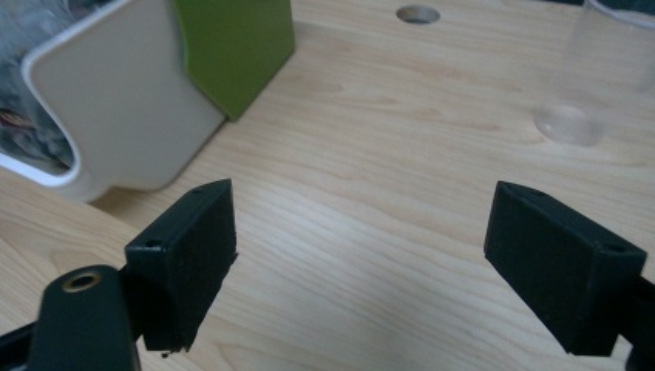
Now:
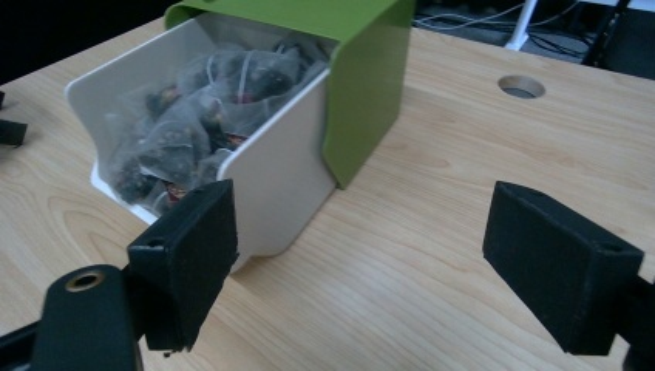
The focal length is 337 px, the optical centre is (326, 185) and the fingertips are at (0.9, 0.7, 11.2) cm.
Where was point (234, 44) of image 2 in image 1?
out of view
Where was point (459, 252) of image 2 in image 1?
[346, 163]
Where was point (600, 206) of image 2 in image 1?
[480, 109]
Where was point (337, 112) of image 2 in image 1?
[195, 24]
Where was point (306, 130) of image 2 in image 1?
[161, 42]
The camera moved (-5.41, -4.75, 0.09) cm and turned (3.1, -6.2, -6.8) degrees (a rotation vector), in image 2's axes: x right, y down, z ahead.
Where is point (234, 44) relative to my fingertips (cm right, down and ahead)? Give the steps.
In image 1: out of view, so can't triangulate
Depth by eye ≈ 26.5 cm
Right of the camera ≈ -7.4 cm
Down from the camera ≈ -11.2 cm
Offset = (right, down, depth) − fingertips = (-7.4, -11.2, 26.5) − (0.9, 0.7, 11.2) = (-8.3, -11.9, 15.3) cm
Is that point where the fingertips would close? no
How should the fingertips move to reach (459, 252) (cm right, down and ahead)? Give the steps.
In image 1: (346, 163)
Lens distortion: small
Without the rotation = (346, 163) rotated by (-3.1, 6.2, 6.8) degrees = (384, 186)
Disparity in x = 384 − 459 = -75 px
Pixels from centre = 384 − 326 = 58 px
Depth = (focal length × move right − pixels from centre × move ahead) ÷ disparity = (337 × (-5.41) − 58 × 0.09) ÷ (-75) = (-1823.17 − 5.22) ÷ (-75) = -1828.39 ÷ (-75) = 24.4 cm
Right of the camera = (x − centre x) × depth ÷ focal length = (459 − 326) × 24.4 ÷ 337 = 9.6 cm
Down from the camera = (y − centre y) × depth ÷ focal length = (252 − 185) × 24.4 ÷ 337 = 4.9 cm
Offset = (right, down, depth) − fingertips = (9.6, 4.9, 24.4) − (0.9, 0.7, 11.2) = (8.7, 4.2, 13.2) cm
Is that point where the fingertips would close? no
